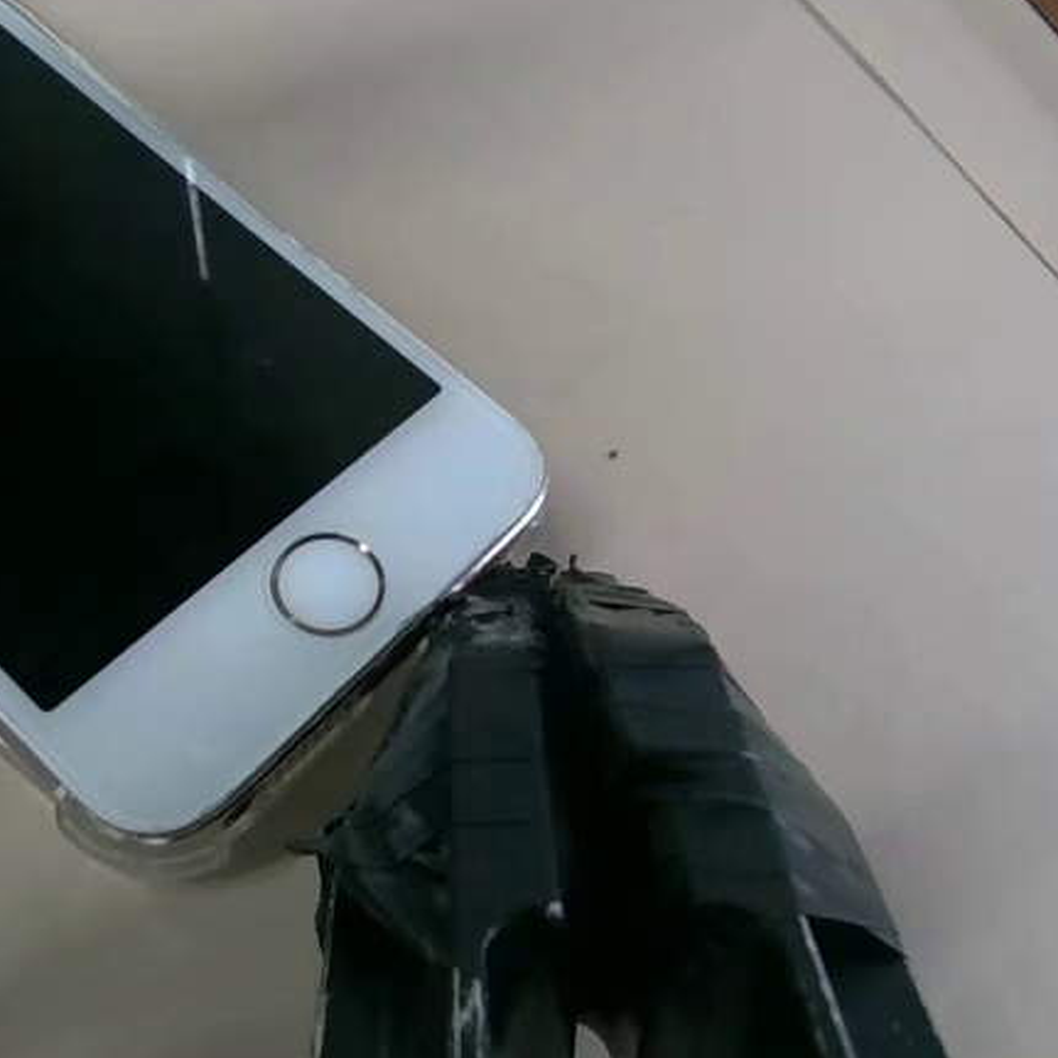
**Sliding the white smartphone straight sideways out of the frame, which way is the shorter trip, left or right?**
left

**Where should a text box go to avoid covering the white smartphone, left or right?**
right

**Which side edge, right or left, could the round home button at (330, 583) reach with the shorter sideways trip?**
left

